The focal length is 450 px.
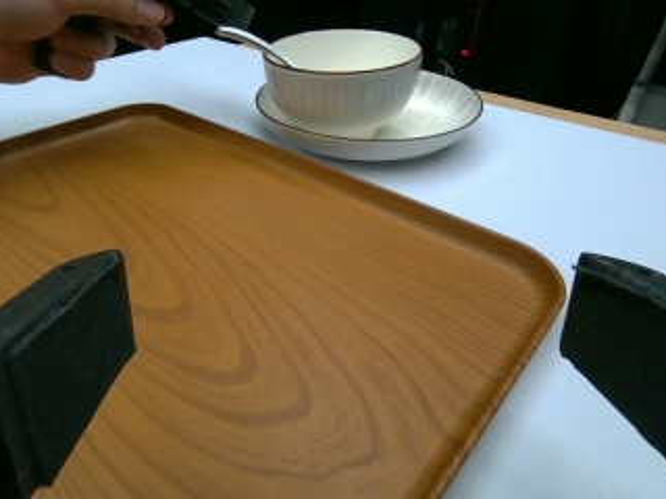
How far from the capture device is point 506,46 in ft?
4.064

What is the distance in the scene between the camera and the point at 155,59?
519 millimetres

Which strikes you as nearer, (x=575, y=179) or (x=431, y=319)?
(x=431, y=319)

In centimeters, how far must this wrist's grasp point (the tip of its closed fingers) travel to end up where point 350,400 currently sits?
8.5

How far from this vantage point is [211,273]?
0.761ft

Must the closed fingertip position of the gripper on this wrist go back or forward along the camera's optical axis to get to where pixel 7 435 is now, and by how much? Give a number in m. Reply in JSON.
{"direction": "back", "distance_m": 0.058}

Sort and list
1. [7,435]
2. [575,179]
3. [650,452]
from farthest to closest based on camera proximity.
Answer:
1. [575,179]
2. [650,452]
3. [7,435]

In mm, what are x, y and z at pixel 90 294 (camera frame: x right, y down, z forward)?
(-40, 7, 72)

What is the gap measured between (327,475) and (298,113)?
0.247 metres

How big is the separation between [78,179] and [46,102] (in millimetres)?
169

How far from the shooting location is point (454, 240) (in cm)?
25.9

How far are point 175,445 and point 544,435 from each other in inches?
5.35

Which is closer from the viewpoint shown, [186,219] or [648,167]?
[186,219]

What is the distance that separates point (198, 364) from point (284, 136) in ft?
0.662

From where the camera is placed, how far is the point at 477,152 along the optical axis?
0.353 m

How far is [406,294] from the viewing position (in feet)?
0.744

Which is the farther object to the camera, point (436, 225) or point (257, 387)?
point (436, 225)

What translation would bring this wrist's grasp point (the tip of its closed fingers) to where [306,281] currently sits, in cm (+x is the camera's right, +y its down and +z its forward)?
(-1.5, 1.0, 11.8)

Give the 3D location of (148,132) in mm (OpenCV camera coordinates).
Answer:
(-152, -97, 363)

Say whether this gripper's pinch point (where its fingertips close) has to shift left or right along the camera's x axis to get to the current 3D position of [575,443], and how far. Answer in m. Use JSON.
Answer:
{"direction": "right", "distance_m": 0.087}

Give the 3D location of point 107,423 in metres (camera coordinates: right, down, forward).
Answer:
(-0.085, 0.065, 0.164)

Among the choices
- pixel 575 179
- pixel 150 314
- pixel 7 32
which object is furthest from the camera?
pixel 575 179

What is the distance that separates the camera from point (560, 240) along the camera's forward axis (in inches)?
10.61

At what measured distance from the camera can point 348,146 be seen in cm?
31.6

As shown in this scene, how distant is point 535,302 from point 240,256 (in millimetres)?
151

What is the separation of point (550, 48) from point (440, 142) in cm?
110.8

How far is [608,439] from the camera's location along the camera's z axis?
173 millimetres
